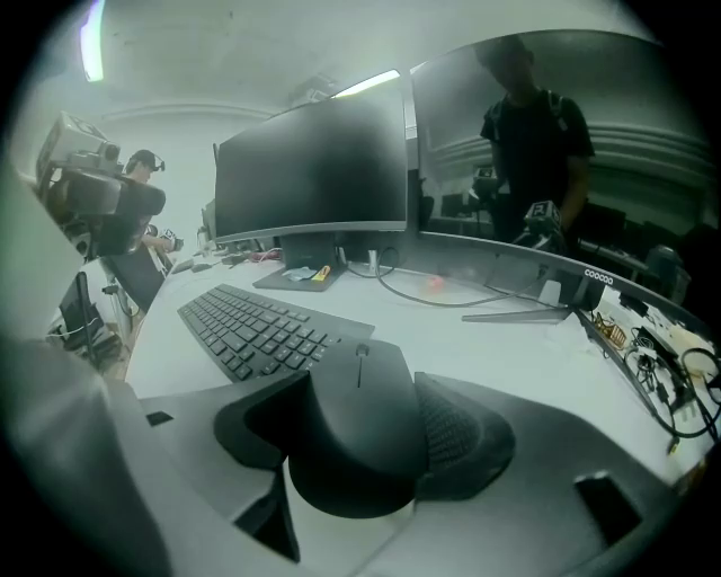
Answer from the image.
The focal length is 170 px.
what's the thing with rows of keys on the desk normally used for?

typing on a computer

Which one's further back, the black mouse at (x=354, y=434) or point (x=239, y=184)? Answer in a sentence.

Of the black mouse at (x=354, y=434) and point (x=239, y=184), the camera is farther from point (x=239, y=184).

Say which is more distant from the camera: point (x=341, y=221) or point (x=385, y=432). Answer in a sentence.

Given point (x=341, y=221) and point (x=385, y=432), the farther one from the lens is point (x=341, y=221).

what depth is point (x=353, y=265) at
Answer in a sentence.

The camera depth at point (x=353, y=265) is 512 mm.

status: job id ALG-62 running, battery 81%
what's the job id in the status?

ALG-62

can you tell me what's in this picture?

a fisheye view of a white desk with a gripper around a dark mouse, a black keyboard, two dark monitors and some tangled cables, plus a person in the background on the left.

